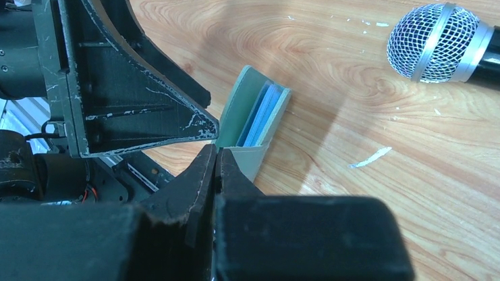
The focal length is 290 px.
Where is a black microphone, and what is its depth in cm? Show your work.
Position in the image: (445, 47)
Edges: (451, 81), (460, 6)
Span in pixels = √((460 - 451)² + (81 - 6)²) = 76 px
True span ≈ 4.3 cm
Distance from the camera = focal length · true span / span in pixels = 290 · 4.3 / 76 = 16.4 cm
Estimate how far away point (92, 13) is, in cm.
14.1
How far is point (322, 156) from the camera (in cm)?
24.1
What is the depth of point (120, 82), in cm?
16.0
